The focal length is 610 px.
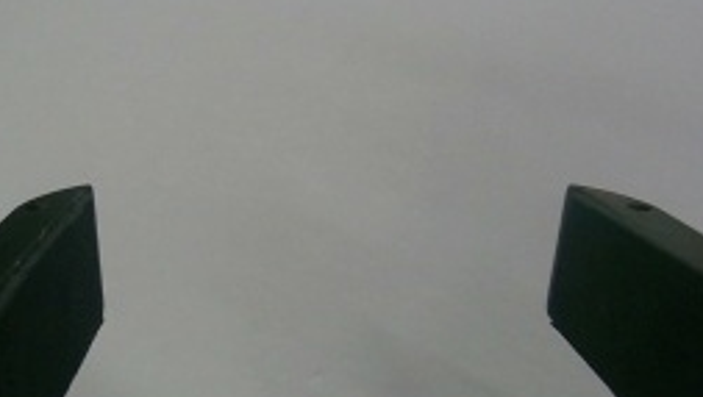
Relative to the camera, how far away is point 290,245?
18.3cm

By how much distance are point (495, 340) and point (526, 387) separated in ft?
0.04

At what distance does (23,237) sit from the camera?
76 mm

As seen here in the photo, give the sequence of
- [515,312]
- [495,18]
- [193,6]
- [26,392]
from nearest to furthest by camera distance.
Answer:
[26,392] → [515,312] → [495,18] → [193,6]

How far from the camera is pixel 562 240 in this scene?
0.10 m

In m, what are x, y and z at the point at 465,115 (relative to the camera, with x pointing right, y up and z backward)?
(0.035, 0.026, -0.198)

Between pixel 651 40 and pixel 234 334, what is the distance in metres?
0.16

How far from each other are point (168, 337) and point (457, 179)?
98 mm

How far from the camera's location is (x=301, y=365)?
0.16 meters

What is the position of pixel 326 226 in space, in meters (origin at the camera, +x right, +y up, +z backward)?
(-0.008, -0.008, -0.185)

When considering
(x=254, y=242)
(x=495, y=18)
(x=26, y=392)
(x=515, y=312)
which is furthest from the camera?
(x=495, y=18)

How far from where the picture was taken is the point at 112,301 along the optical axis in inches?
7.20

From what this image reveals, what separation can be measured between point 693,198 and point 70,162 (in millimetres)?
199

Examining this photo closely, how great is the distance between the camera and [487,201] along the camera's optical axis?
181 mm

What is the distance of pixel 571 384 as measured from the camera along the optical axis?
0.504ft

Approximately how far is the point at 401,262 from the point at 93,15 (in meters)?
0.18

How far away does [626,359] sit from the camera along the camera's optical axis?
0.09 m

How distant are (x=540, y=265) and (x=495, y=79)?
66 millimetres

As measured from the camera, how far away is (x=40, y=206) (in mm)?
86

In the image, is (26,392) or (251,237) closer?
(26,392)

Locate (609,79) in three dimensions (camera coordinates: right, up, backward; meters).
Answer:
(0.078, 0.037, -0.196)

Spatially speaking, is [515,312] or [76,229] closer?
[76,229]
